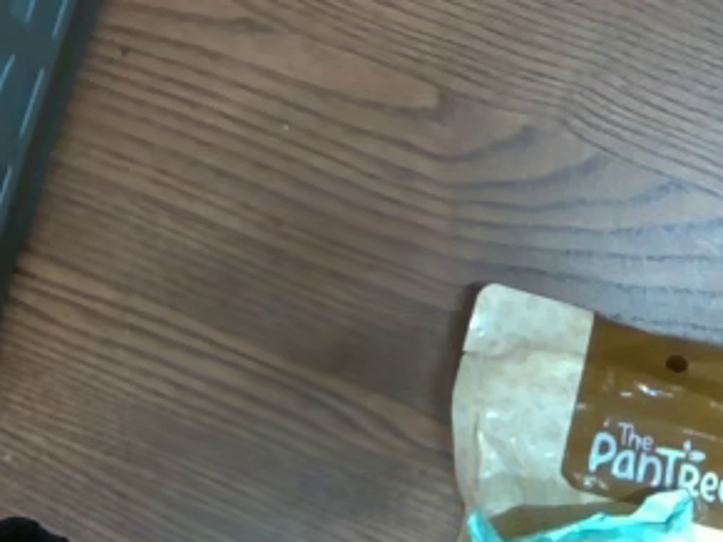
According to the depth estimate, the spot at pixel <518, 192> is 31.5 cm from the camera.
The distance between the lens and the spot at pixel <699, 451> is 26.7 cm.
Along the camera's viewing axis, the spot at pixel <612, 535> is 25.7 cm out.
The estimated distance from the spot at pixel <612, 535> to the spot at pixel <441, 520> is 8.2 cm.
